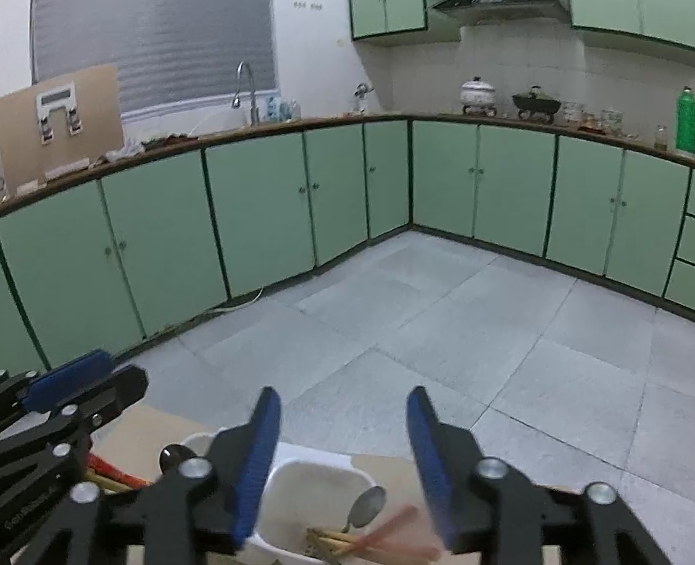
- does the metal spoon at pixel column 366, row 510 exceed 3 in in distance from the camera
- Yep.
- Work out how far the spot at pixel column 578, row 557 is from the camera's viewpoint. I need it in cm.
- About 5.4 cm.
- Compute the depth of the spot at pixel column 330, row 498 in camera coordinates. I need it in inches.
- Approximately 9.1 in.
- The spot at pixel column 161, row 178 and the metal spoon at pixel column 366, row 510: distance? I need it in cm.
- Straight line: 140.0 cm.
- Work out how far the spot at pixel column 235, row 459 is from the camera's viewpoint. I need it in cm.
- It's 8.4 cm away.
